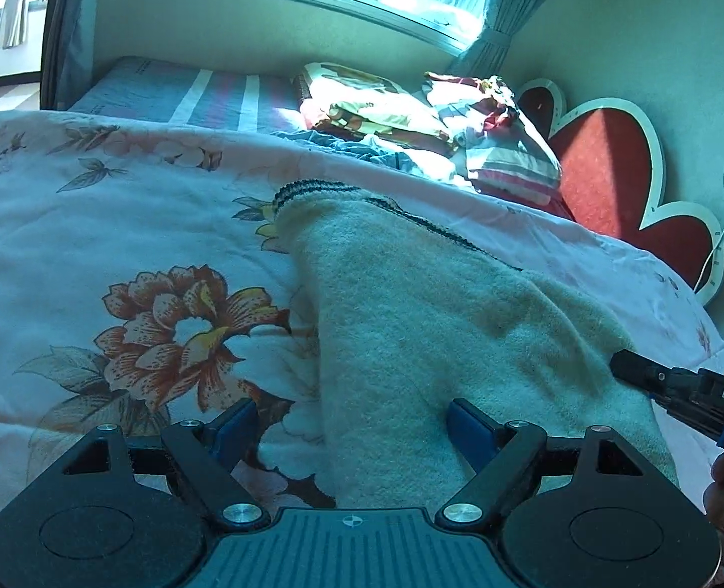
Is it the spot at pixel <495, 225> or the spot at pixel <46, 235> that's closer to the camera?

Closer: the spot at pixel <46, 235>

Tell me how far it is between the spot at pixel <564, 111> and the spot at pixel <46, 235>.

roughly 202.4 centimetres

Is the camera closer to the spot at pixel <253, 12> than to the spot at pixel <298, 384>? (Y/N)

N

